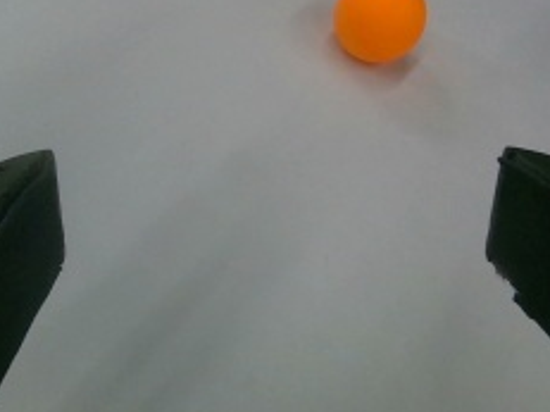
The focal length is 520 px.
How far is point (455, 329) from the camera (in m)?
0.172
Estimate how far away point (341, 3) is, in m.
0.226
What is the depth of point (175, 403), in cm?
14.7
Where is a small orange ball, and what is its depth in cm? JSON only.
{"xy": [379, 17], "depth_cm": 21.5}
